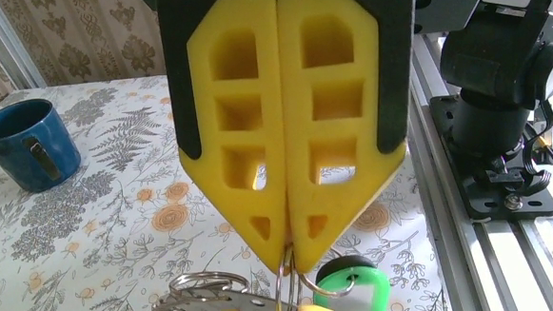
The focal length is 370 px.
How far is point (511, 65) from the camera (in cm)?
28.3
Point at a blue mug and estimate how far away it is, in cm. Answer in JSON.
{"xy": [25, 136], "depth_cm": 40.8}
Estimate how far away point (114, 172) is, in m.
0.470
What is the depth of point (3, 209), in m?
0.450
